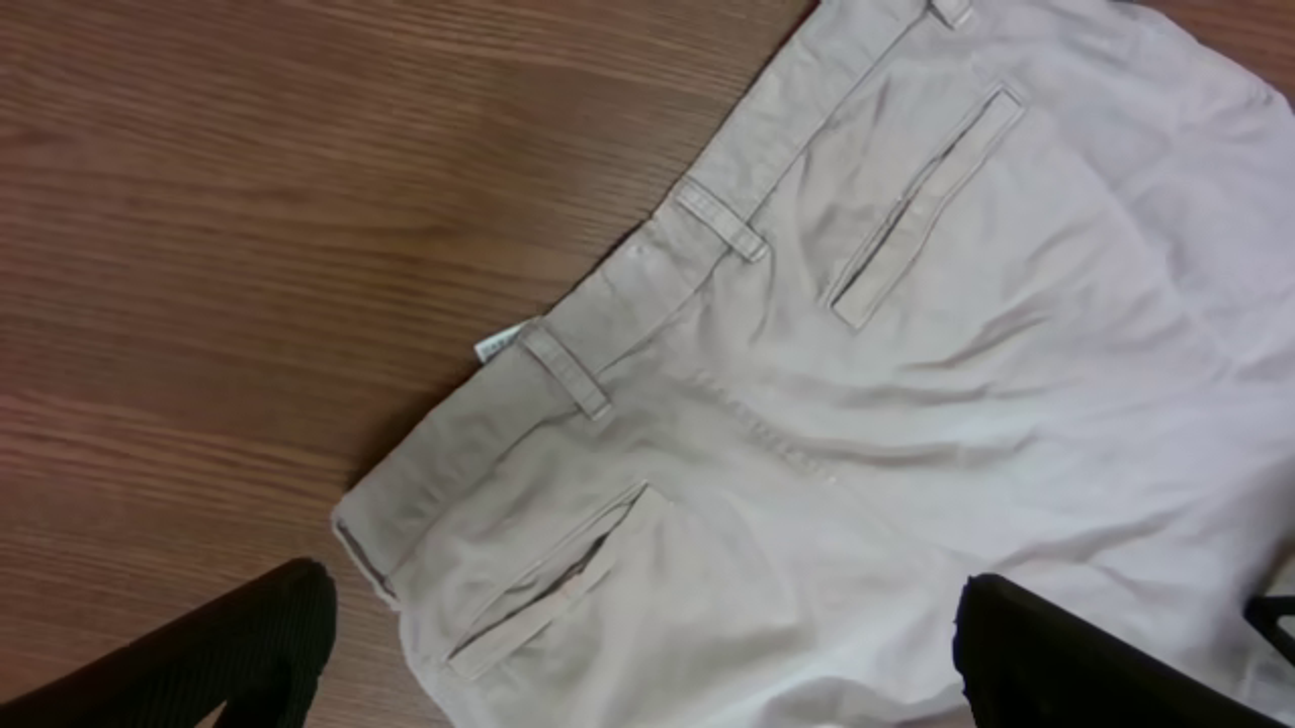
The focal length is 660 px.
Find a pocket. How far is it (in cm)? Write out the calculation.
Position in the image: (883, 259)
Edges: (840, 317), (1008, 92)
Span in pixels = √((1008 − 840)² + (317 − 92)²) = 281 px
True span ≈ 14.4 cm
Depth = focal length × true span / span in pixels = 660 × 14.4 / 281 = 33.8 cm
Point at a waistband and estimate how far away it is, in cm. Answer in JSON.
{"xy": [537, 383], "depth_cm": 32.8}
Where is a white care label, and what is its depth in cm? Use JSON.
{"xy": [492, 344], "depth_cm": 32.4}
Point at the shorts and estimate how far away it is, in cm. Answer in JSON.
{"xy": [911, 373], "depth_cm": 34.5}
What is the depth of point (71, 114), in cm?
29.6
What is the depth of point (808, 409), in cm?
34.2
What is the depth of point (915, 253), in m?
0.34
